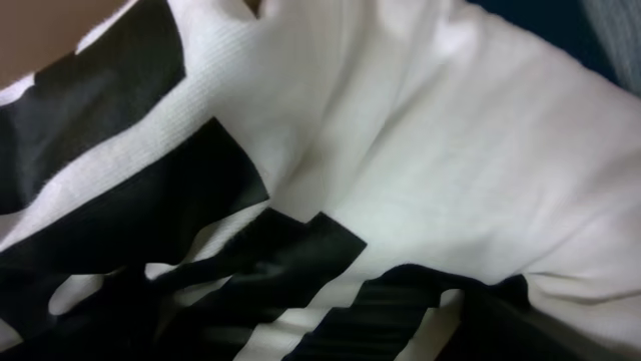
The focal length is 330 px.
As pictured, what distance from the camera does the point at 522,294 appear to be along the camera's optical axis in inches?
3.12

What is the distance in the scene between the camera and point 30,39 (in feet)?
0.57

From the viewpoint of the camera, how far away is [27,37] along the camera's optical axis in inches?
6.85

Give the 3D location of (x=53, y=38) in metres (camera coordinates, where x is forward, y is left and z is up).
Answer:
(0.175, 0.143, 0.076)

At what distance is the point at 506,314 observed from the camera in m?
0.07

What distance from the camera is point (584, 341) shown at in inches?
2.44

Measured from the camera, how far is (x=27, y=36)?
17.4 cm

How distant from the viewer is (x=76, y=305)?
0.233ft

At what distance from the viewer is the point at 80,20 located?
16.9 centimetres

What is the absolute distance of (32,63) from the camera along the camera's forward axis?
7.15 inches
